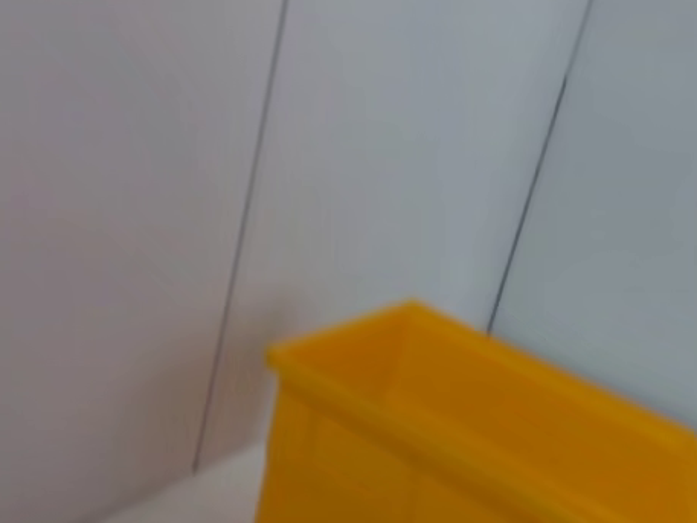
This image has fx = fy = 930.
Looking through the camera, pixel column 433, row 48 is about 60 cm away.
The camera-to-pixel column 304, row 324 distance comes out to 59 cm.
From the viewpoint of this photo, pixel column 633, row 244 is 81 cm away.
